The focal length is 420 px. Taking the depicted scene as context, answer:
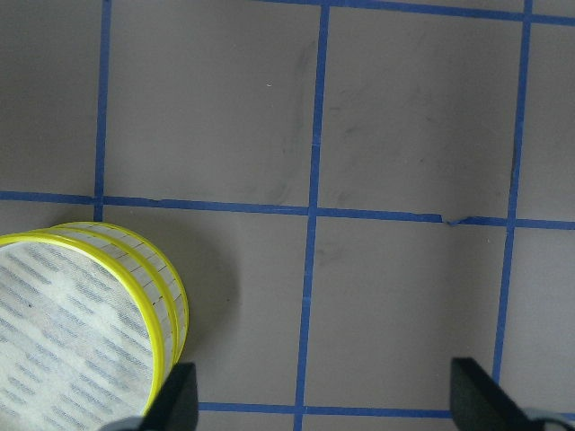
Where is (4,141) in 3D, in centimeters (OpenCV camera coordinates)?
(-32.3, -8.0, 46.3)

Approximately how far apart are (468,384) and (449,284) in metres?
0.39

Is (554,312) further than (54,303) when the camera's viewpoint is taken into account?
Yes

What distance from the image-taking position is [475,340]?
49.9 cm

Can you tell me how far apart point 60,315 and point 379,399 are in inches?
14.33

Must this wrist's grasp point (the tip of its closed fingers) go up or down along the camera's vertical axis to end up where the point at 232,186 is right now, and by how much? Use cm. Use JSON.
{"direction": "up", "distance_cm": 9.0}

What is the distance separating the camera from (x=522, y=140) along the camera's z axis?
1.595 feet

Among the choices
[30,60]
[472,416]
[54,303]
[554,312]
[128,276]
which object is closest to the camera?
[472,416]

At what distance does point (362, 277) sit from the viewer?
0.49 meters

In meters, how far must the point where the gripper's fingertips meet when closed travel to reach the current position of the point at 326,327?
0.34

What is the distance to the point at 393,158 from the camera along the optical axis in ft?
1.58

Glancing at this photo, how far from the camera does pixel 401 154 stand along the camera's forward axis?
48.1 cm

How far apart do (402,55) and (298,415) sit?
1.441 feet

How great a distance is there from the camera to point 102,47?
46.1 centimetres

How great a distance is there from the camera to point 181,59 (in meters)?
0.47

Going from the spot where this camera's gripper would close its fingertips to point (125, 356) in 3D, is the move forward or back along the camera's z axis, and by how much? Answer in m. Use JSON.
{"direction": "forward", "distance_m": 0.236}

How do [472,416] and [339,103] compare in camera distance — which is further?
[339,103]

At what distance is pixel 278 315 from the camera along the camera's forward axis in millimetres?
487

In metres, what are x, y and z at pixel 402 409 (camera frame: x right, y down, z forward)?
(0.132, 0.237, 0.501)

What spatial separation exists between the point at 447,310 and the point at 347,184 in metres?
0.19

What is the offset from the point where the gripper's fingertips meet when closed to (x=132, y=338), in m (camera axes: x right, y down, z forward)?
(-0.163, 0.059, 0.235)

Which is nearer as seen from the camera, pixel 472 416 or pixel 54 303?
pixel 472 416

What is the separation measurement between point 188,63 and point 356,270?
12.00 inches

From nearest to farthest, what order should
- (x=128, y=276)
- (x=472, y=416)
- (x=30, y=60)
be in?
(x=472, y=416)
(x=128, y=276)
(x=30, y=60)

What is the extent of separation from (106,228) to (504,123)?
0.47 metres

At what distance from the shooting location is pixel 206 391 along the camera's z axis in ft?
1.60

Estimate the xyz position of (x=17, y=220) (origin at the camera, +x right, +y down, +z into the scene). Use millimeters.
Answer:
(-312, 9, 469)
